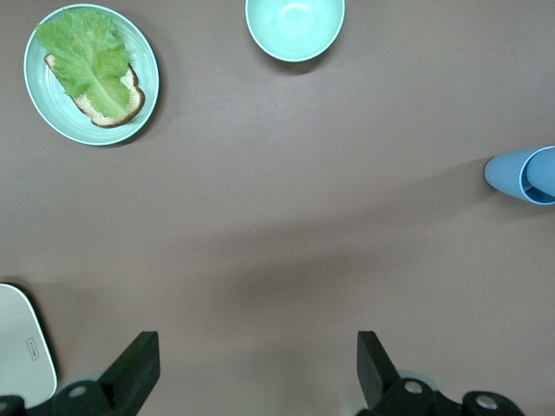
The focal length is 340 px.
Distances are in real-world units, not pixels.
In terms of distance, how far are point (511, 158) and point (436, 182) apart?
106mm

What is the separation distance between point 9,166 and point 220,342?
459mm

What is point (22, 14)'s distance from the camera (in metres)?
0.501

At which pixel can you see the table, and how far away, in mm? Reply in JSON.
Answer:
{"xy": [257, 364], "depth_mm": 609}

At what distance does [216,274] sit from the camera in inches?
22.71

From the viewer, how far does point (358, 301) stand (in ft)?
1.919

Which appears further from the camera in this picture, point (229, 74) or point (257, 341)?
point (257, 341)

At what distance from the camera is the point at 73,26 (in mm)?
475

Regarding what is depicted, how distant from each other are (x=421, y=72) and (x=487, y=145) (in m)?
0.160

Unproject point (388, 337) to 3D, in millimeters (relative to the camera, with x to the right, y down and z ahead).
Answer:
(193, 225, 598)

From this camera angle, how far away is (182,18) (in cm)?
50.1

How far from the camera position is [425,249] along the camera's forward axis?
0.567 meters

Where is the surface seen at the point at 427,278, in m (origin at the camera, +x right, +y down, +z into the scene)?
(0.255, 0.115, 0.577)

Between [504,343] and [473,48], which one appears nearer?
[473,48]

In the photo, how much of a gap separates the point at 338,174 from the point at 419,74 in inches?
7.73

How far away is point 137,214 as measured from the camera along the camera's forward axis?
1.829 feet

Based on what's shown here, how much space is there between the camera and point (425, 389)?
4.02 inches

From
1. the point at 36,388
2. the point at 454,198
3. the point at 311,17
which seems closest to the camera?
the point at 311,17
